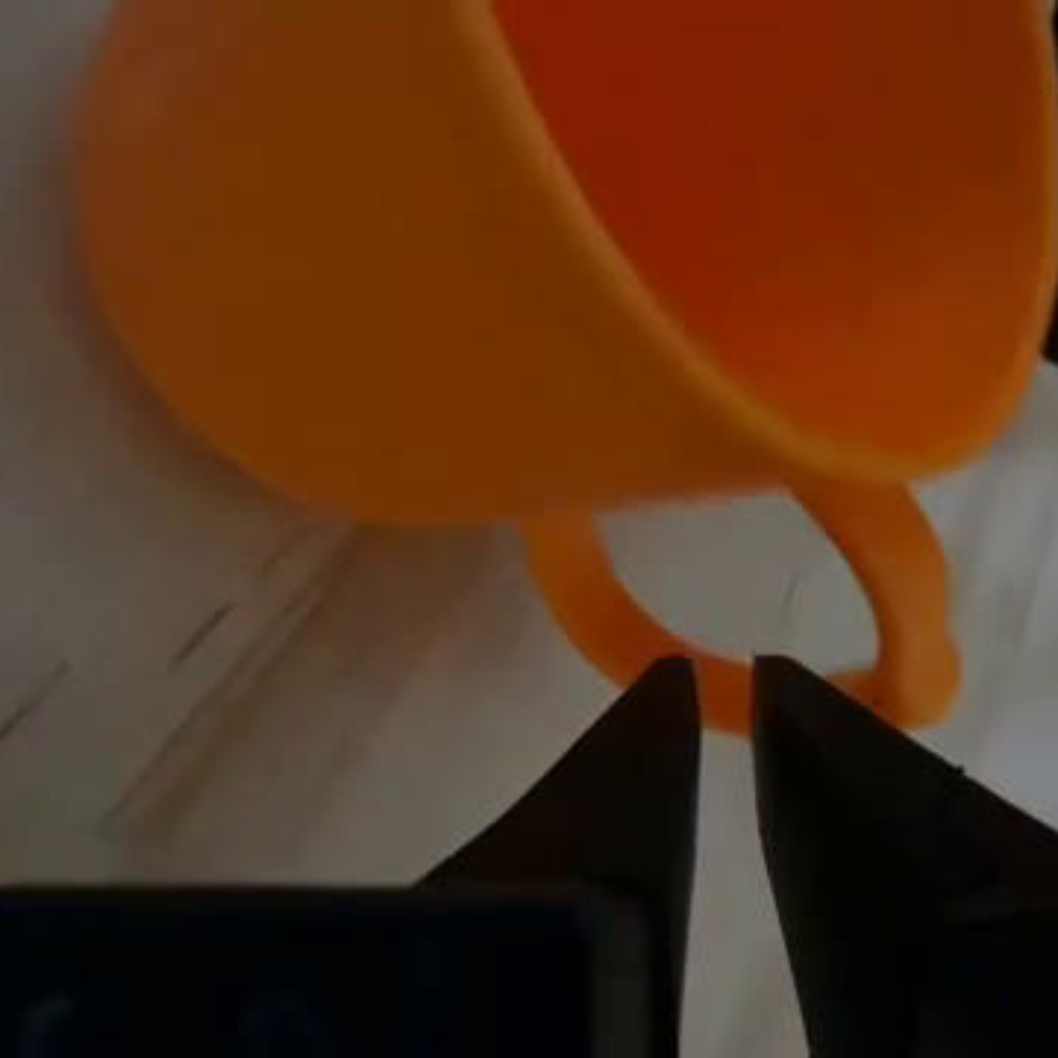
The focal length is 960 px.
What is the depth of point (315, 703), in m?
0.139
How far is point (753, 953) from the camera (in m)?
0.202
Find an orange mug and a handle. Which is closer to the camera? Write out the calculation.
Orange mug: at (556, 260), depth ≈ 7.5 cm
Handle: at (615, 618), depth ≈ 15.1 cm
Compare the depths: 7.5 < 15.1
Closer to the camera: orange mug
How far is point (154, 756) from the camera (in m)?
0.124
